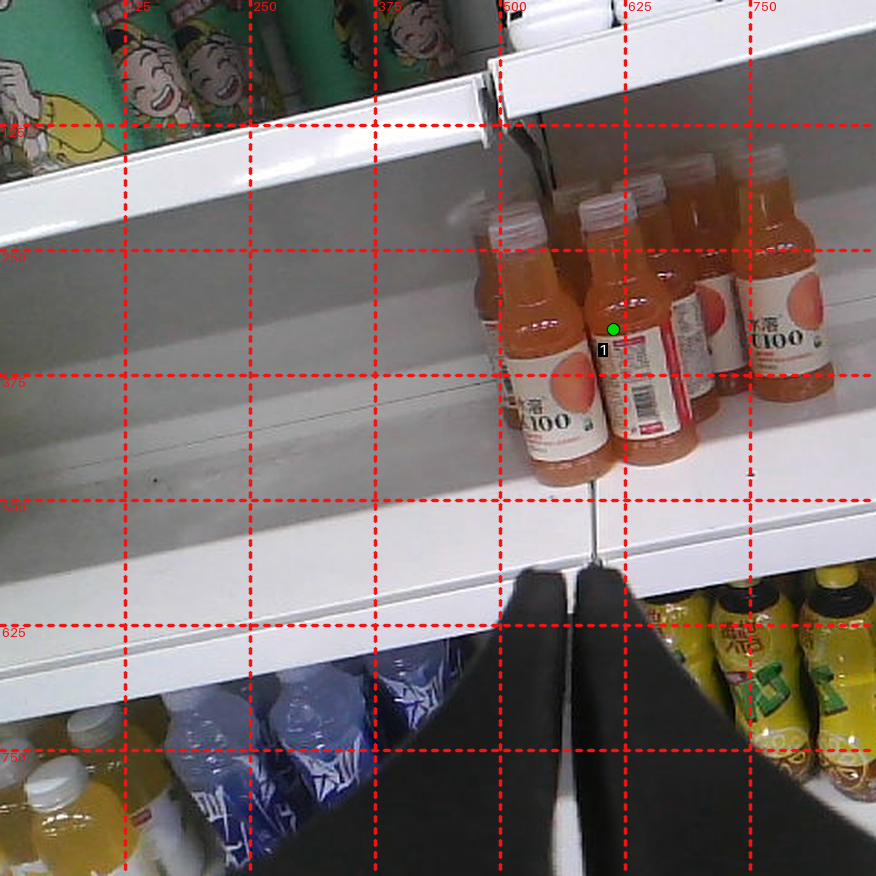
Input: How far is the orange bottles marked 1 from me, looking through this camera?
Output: 63.6 cm
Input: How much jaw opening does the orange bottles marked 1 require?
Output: 5.9 cm
